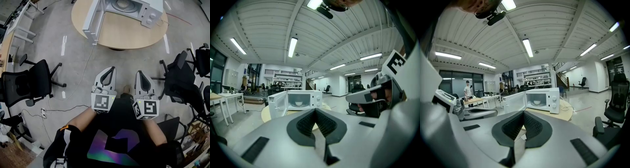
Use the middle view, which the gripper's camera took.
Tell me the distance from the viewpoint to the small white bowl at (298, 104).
The camera is 62.3 cm from the small white bowl at (298, 104).
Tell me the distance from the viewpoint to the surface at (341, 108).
The camera is 228.0 cm from the surface at (341, 108).
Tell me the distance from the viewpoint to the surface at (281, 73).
The camera is 258.7 cm from the surface at (281, 73).
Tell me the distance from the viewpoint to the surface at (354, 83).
The camera is 504.3 cm from the surface at (354, 83).
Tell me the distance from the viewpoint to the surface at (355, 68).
The camera is 412.1 cm from the surface at (355, 68).
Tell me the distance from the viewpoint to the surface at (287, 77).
The camera is 310.4 cm from the surface at (287, 77).
